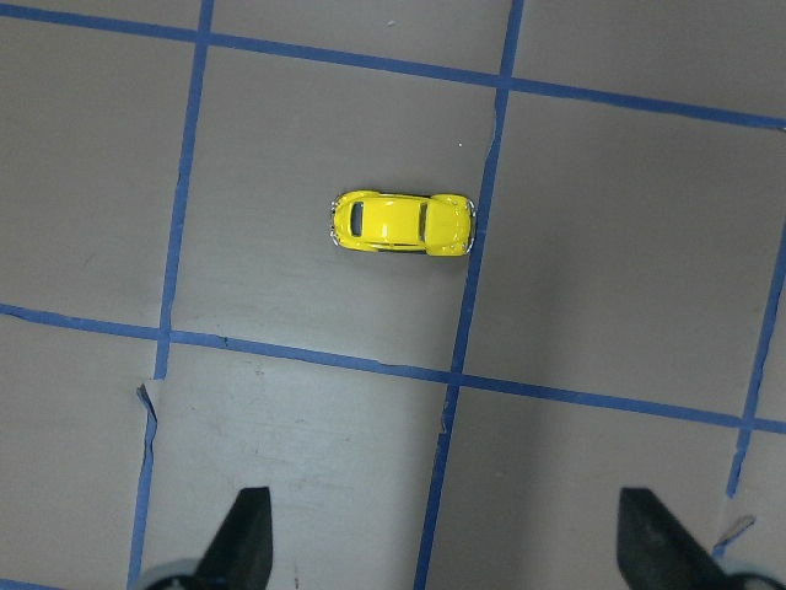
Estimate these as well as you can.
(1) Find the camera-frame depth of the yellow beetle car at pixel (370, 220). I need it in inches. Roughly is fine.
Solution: Its depth is about 17 inches.
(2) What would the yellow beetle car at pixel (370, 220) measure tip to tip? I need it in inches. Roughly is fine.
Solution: It measures roughly 4 inches.
